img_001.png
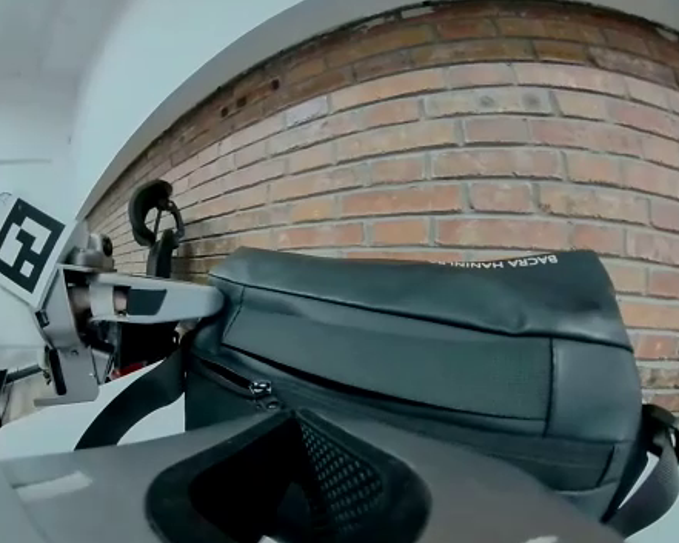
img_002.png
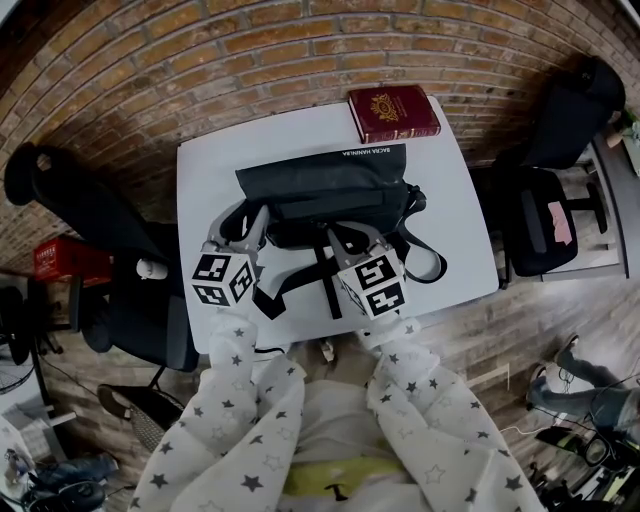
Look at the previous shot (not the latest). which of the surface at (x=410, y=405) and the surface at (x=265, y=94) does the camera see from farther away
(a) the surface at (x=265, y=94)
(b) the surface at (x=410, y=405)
(a) the surface at (x=265, y=94)
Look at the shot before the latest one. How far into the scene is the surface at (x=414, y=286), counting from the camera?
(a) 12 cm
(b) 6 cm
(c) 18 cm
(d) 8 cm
(a) 12 cm
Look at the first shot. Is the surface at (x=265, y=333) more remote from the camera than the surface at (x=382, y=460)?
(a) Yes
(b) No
(a) Yes
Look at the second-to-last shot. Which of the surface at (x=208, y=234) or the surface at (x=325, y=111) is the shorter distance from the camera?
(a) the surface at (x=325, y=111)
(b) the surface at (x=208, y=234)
(a) the surface at (x=325, y=111)
